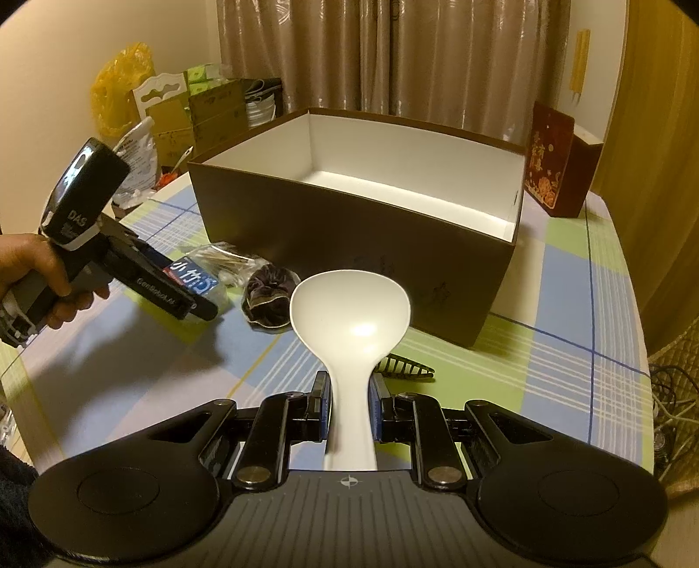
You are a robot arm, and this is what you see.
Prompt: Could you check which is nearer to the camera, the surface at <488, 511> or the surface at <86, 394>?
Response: the surface at <488, 511>

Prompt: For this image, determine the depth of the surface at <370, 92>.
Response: approx. 132.5 centimetres

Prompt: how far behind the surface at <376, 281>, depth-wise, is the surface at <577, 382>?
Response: approx. 6.0 centimetres

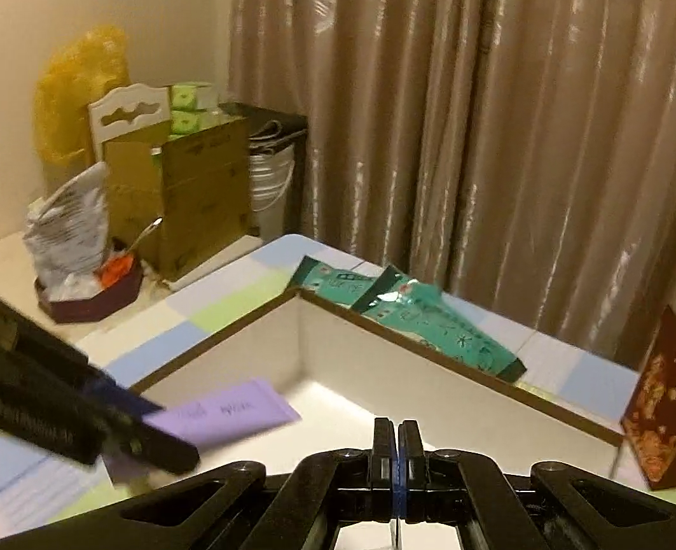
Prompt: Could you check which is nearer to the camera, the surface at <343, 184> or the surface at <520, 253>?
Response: the surface at <520, 253>

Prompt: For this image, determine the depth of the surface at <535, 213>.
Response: approx. 140.1 centimetres

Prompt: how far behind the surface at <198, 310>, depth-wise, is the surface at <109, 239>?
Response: approx. 58.5 centimetres

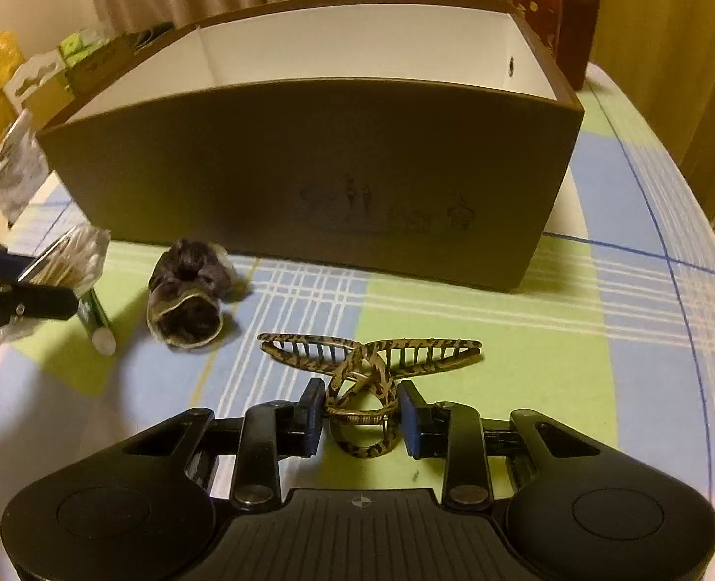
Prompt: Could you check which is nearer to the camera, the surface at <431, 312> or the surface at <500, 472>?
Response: the surface at <500, 472>

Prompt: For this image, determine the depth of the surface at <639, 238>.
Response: approx. 21.6 centimetres

